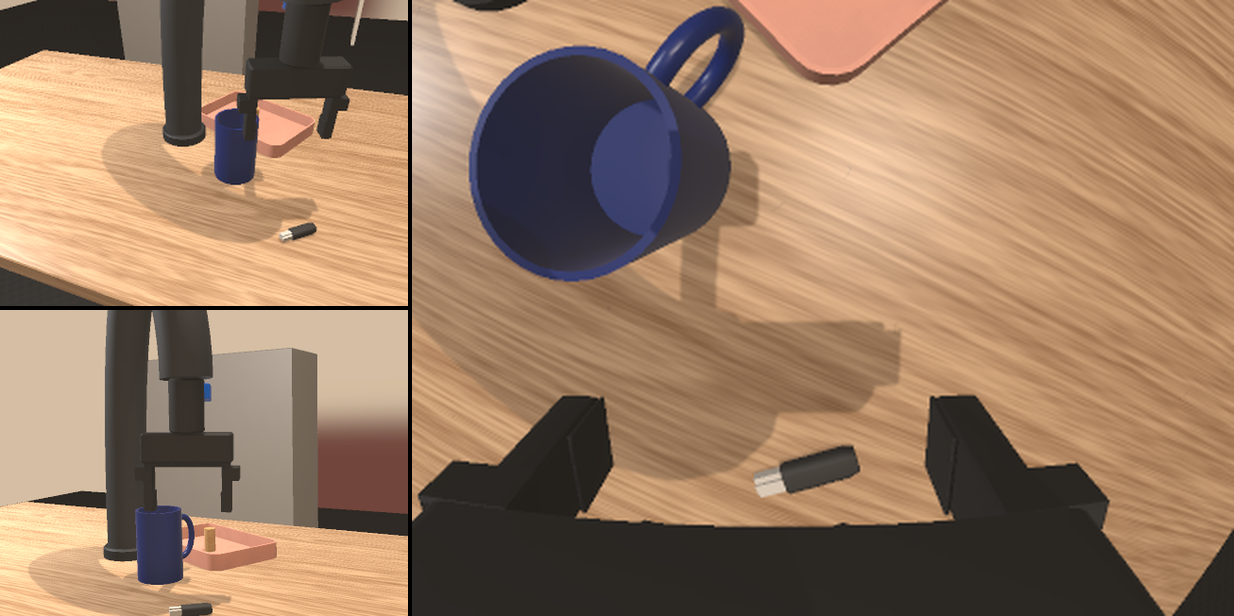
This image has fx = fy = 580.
> For this image, determine the depth of the mug near (602, 153). Answer in inches.
10.1
> From the camera, how far is the plug near (807, 473)? Answer in inches.
11.3
> Let me check the distance from the mug near (602, 153) to the plug near (807, 473). Answer in inches.
7.4
> Find the distance between point (1212, 447) and the camera. Answer in inches.
12.1
> How far off is point (664, 52) from whoever took this picture? Answer in inches.
6.5
> Estimate the camera's range to point (575, 384). Answer in inches.
11.3
